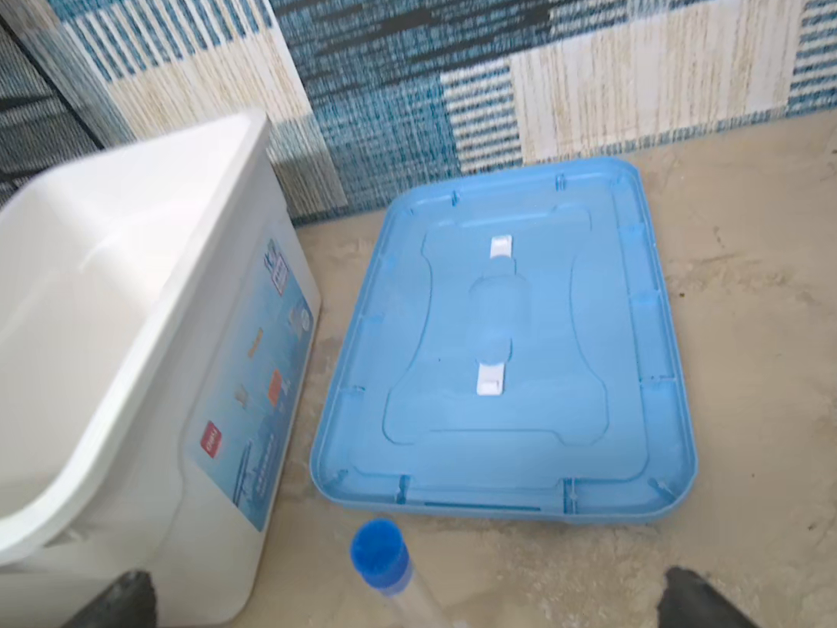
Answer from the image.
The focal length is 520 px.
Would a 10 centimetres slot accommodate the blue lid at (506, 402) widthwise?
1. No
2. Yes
1

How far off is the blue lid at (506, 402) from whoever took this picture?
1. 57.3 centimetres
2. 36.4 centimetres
2

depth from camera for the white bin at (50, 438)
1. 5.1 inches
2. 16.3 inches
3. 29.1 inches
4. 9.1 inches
2

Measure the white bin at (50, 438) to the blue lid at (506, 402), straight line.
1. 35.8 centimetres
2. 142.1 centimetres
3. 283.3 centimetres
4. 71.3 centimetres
1

